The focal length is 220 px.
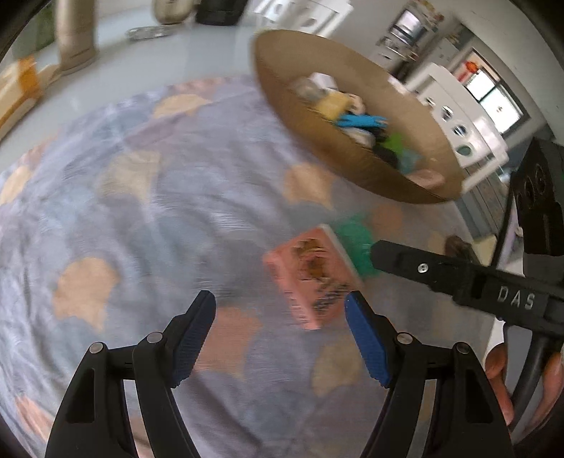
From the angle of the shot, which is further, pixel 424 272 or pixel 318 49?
pixel 318 49

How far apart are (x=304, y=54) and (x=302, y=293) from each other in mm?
280

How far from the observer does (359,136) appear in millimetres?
188

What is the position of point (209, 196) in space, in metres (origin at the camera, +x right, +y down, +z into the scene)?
(-0.051, -0.023, 0.148)

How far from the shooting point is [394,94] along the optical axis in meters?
0.25

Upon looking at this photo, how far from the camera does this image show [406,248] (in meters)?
0.11

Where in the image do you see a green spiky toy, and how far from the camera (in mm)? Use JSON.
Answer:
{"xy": [354, 239], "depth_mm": 163}

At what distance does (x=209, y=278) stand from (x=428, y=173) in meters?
0.24

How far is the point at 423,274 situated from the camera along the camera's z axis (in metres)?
0.10

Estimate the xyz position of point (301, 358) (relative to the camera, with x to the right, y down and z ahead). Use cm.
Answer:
(1.3, 8.4, 12.5)

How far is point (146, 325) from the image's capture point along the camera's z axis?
101 mm

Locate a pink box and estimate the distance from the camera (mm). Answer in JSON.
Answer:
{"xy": [310, 273], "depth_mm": 131}

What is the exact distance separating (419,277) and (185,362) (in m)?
0.12

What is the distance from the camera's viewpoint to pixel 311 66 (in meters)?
0.23

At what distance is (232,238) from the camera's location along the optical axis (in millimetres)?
142

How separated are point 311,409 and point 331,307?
3.02 inches

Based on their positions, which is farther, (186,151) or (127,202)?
(186,151)

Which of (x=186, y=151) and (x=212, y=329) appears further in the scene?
(x=186, y=151)

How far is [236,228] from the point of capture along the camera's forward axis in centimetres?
14.6
